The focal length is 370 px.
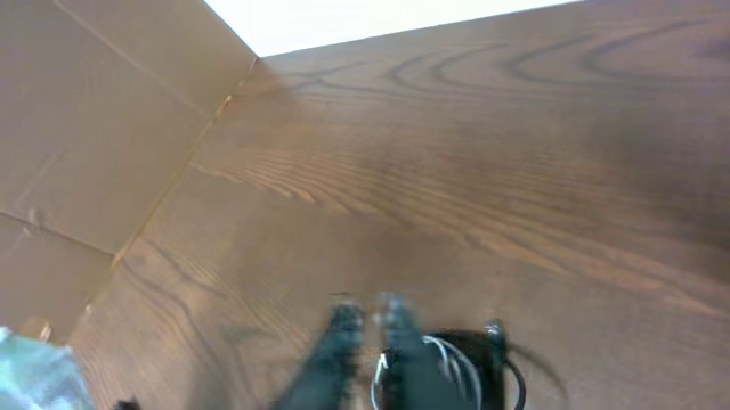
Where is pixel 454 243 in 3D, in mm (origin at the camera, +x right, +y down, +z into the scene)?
(98, 42, 391)

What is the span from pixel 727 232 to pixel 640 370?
0.121 metres

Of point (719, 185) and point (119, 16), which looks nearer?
point (719, 185)

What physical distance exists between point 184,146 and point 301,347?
67.4cm

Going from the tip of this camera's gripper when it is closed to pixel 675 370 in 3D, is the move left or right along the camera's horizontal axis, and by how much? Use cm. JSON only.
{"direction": "right", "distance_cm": 21.5}

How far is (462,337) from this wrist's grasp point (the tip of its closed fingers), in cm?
27.6

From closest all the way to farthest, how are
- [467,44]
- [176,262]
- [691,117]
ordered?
[691,117] → [467,44] → [176,262]

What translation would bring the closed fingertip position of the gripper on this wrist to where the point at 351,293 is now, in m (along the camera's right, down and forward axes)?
(-0.011, 0.071, 0.339)

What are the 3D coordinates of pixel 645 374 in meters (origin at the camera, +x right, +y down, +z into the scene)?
(0.200, 0.121, 0.258)

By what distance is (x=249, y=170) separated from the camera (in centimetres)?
71.2

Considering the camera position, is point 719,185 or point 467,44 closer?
point 719,185

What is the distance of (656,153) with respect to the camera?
32.4 centimetres

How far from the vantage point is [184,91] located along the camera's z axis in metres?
0.887

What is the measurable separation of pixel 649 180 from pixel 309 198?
16.25 inches

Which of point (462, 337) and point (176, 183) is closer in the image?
point (462, 337)

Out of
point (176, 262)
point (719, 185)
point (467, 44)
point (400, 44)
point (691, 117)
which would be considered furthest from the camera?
point (176, 262)

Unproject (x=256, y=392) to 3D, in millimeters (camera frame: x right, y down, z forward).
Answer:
(-127, 227, 441)

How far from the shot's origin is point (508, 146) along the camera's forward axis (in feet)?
1.360

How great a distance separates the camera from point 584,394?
10.65 inches

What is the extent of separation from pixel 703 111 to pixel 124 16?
0.973 metres

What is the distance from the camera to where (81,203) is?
77.7 centimetres

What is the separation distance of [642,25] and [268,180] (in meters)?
0.558

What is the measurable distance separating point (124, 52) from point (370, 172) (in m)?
0.649

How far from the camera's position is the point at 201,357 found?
20.70 inches

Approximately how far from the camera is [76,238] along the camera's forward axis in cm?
78.1

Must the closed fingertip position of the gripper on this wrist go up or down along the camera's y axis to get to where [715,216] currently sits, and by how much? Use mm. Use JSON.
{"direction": "up", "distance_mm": 24}

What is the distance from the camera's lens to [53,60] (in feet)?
2.320
